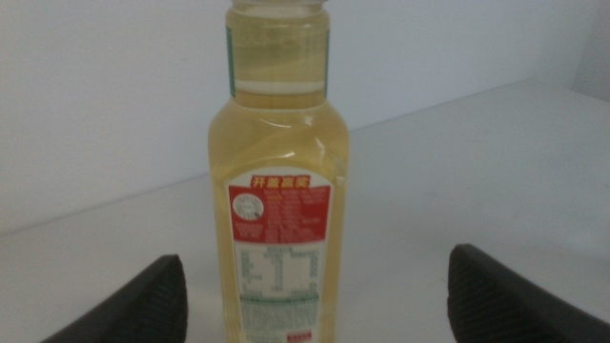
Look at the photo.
lateral delta fingertips to the bottle at (281, 191)
Answer: For the bottle at (281, 191): 0.5 in left.
How far away from the viewer does the bottle at (281, 191) sit?
Answer: Somewhere near 6.9 in.
